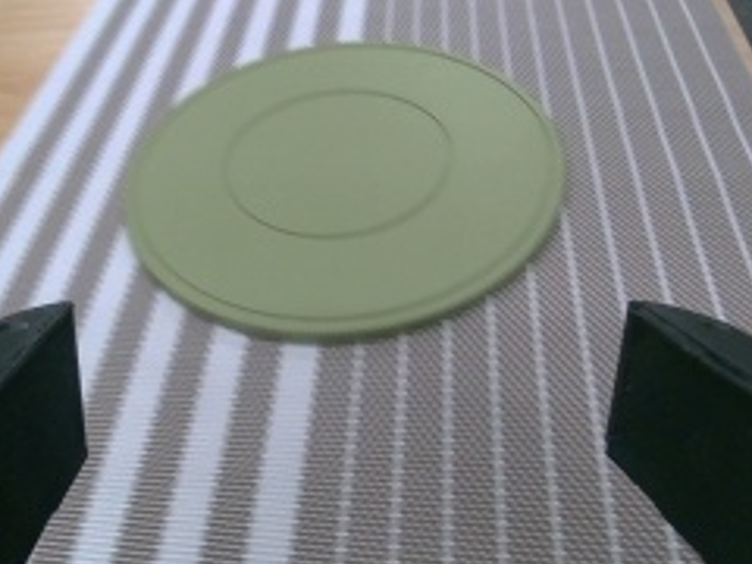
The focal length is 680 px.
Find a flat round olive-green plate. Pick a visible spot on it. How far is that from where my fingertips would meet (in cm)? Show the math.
Where the fingertips would meet: pixel (343, 336), depth ≈ 11.2 cm
Flat round olive-green plate: pixel (346, 189), depth ≈ 24.3 cm
Ahead = object depth - fingertip depth = 24.3 - 11.2 = 13.1 cm
Right of the fingertips ≈ 1.1 cm
Down from the fingertips ≈ -4.5 cm
Distance = √(ahead² + right² + down²) = √(13.1² + 1.1² + (-4.5)²) = 13.9 cm
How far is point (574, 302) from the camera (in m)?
0.205
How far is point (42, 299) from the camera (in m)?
0.235
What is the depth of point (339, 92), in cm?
28.1
